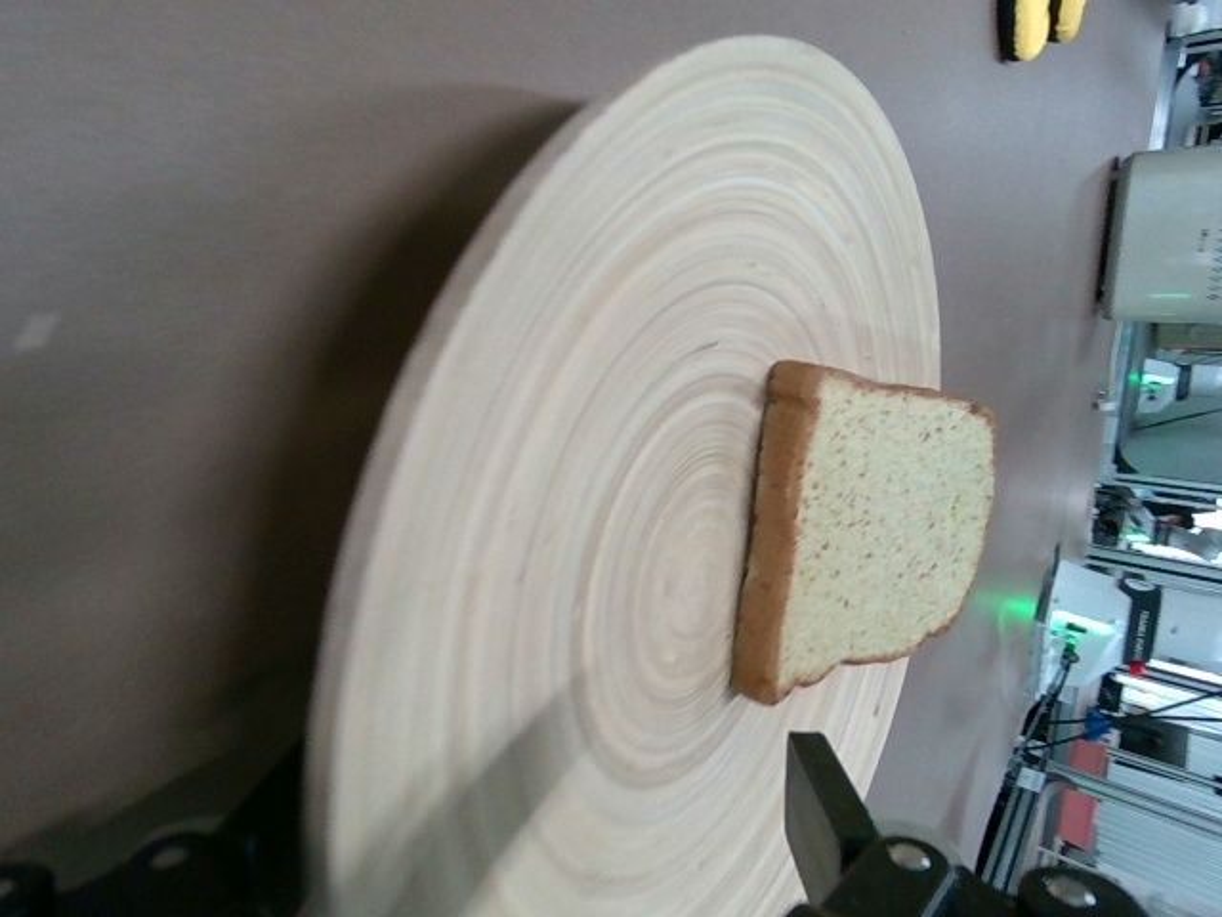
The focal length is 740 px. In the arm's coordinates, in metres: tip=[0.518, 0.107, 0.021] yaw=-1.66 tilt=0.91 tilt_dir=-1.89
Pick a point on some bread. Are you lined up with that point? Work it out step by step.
Bread: at (875, 472)
Going straight down, the gripper lands at: (536, 729)
Gap right in the image ≈ 0.152 m
Gap up in the image ≈ 0.030 m
Image right, in the arm's axes = (cos(yaw), sin(yaw)) = (cos(-1.66), sin(-1.66)) = (-0.089, -0.996)
Image up, in the arm's axes = (-sin(yaw), cos(yaw)) = (0.996, -0.089)
Move = gap right · image right + gap up · image up = 0.152 · (-0.089, -0.996) + 0.030 · (0.996, -0.089) = (0.016, -0.154) m
New position = tip + move = (0.518, 0.107) + (0.016, -0.154) = (0.534, -0.047) m
Length of the move = √(0.016² + (-0.154)²) = 0.155 m
Lined up (within 0.02 m)? 0.155 ≥ 0.02, so no
